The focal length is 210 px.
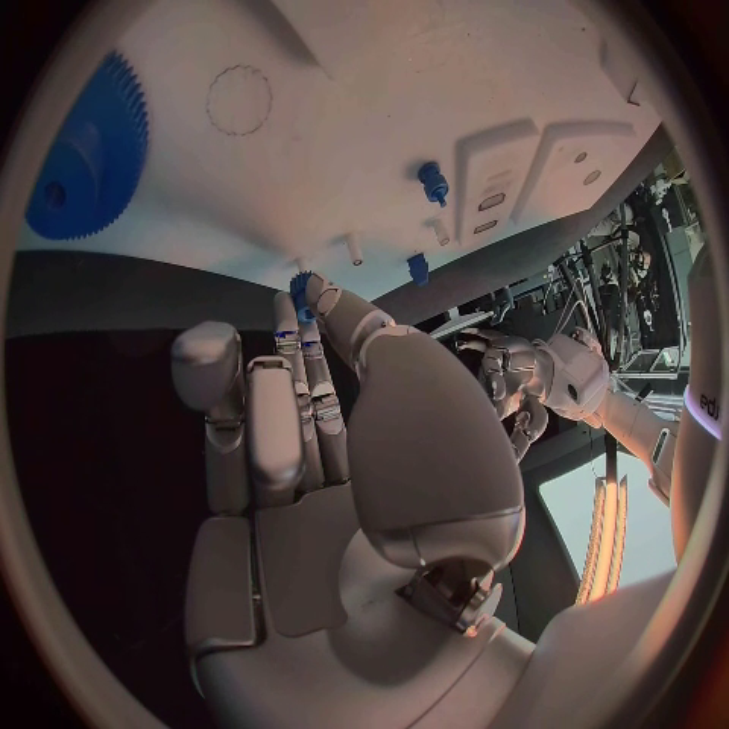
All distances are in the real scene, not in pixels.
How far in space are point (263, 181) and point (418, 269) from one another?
0.534ft

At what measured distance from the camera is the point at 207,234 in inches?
3.39

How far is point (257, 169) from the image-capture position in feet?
0.222

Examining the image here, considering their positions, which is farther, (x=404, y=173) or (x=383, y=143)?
(x=404, y=173)

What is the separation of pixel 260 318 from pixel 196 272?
131 millimetres

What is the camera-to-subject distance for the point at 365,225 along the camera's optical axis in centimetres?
13.5

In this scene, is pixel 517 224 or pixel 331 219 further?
pixel 517 224

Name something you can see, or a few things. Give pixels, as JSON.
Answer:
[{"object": "larger blue gear", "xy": [88, 154]}]

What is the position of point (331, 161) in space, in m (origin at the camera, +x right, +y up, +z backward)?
(-0.013, 0.077, -0.079)

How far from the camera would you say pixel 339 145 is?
7.2 cm

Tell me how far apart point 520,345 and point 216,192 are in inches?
11.60

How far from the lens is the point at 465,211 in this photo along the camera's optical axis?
133 mm

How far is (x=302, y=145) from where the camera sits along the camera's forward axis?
6.6cm

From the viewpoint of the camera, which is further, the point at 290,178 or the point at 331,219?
the point at 331,219

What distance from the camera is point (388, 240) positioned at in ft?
0.533

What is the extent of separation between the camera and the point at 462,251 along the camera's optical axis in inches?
8.69

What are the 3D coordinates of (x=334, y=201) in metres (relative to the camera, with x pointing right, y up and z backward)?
(-0.014, 0.076, -0.104)

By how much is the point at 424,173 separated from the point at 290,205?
0.077 metres
